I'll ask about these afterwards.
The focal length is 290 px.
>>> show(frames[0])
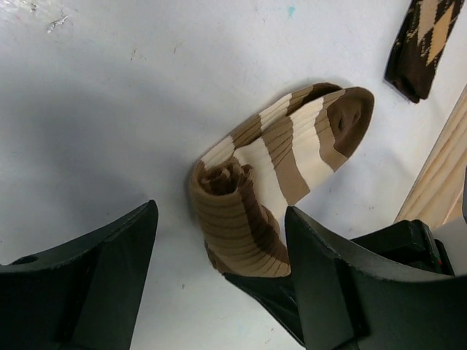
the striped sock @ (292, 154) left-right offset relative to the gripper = 4.8 centimeters right
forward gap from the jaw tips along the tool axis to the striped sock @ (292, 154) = 6.0 centimeters
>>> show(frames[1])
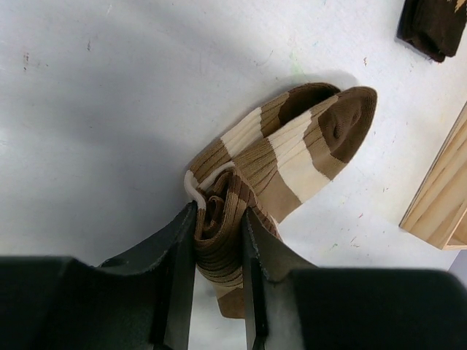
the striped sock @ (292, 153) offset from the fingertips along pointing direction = 3.6 centimeters
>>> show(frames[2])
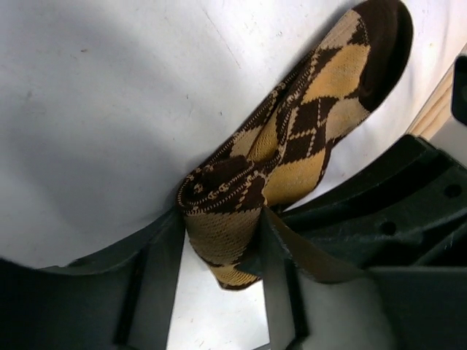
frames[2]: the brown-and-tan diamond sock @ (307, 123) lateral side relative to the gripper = Right
